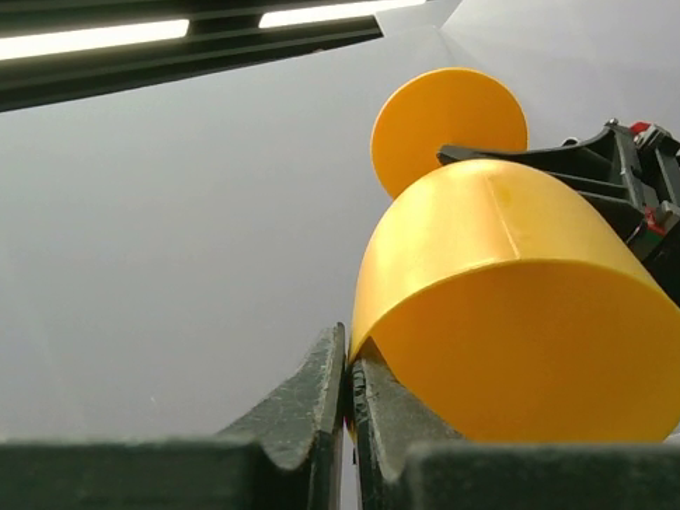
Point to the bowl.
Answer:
(519, 303)

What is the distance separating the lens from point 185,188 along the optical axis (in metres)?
0.76

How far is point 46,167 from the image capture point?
698mm

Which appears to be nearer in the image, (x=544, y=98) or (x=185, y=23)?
(x=544, y=98)

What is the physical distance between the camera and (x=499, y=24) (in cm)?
92.0

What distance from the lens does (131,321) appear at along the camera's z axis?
669 mm

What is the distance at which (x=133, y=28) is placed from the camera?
9.776 ft

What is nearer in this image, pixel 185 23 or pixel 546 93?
pixel 546 93

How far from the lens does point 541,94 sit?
90.5cm

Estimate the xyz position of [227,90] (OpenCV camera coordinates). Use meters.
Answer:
(-0.168, -0.246, 0.839)

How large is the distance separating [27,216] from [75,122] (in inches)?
5.85

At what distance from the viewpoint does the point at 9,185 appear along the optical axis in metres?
0.67

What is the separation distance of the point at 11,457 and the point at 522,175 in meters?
0.13

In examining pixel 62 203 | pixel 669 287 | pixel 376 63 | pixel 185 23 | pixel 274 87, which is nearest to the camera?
pixel 669 287

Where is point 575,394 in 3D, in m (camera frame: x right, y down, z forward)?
(0.063, 0.037, 0.142)

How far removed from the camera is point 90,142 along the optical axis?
0.73 m

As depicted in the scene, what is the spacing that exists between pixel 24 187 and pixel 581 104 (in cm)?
79.3

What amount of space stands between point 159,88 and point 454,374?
76.6 cm
